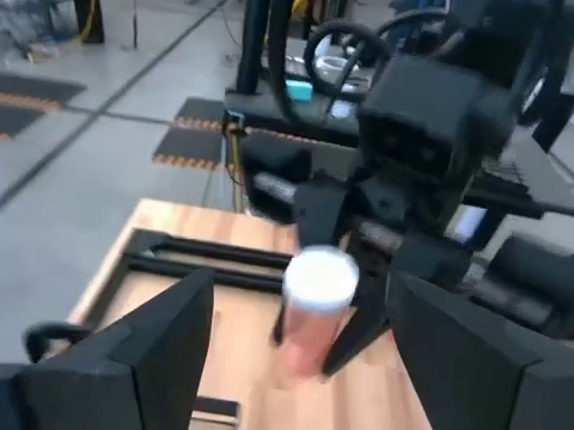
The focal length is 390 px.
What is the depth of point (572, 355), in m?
0.061
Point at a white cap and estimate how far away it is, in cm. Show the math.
Location: (323, 269)
Edge pixels: (287, 268), (356, 288)
Apparent size = √((356 - 287)² + (288 - 268)²) = 72 px
True size ≈ 2.6 cm
Depth = focal length × true size / apparent size = 390 × 2.6 / 72 = 14.1 cm
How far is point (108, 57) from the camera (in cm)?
361.5
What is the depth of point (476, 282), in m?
0.182
